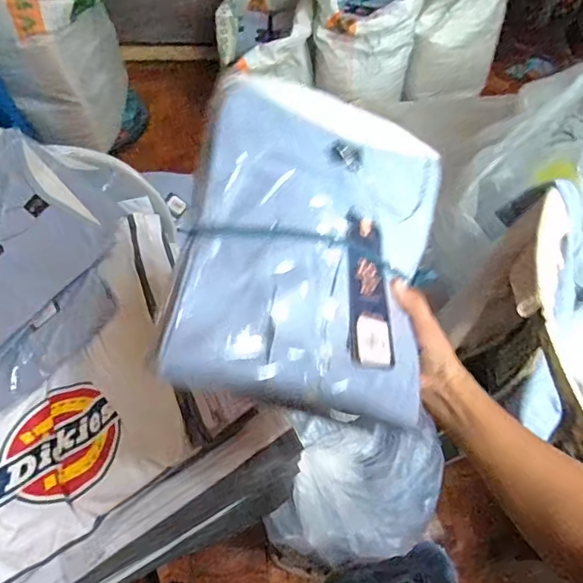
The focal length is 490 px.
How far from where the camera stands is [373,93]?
1456 millimetres

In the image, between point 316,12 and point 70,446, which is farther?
point 316,12

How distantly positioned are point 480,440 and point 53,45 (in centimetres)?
148.1

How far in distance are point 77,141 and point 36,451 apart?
1219 millimetres

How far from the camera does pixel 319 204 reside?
1.260 ft

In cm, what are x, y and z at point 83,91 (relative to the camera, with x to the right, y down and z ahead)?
(-63.4, -60.9, 149.5)

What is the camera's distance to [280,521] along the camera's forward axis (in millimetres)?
951

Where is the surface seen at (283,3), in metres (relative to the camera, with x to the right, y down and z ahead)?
(-0.026, -0.958, 1.632)

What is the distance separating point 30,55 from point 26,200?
974 millimetres

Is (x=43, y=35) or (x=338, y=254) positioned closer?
(x=338, y=254)

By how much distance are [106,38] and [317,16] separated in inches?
27.79

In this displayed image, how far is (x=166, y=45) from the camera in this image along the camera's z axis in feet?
6.11

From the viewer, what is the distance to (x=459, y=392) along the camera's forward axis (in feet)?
1.38

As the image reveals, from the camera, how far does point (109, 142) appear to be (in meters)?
1.70

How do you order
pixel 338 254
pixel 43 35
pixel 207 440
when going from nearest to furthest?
pixel 338 254 < pixel 207 440 < pixel 43 35

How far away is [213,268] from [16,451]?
433 millimetres

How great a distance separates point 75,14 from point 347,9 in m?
0.77

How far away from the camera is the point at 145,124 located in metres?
1.84

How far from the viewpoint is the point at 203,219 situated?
38.0 cm

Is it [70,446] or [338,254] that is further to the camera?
[70,446]

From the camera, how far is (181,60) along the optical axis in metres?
1.89

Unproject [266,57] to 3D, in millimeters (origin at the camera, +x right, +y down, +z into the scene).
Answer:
(-67, -638, 1337)

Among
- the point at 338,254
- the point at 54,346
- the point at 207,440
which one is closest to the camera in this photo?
the point at 338,254
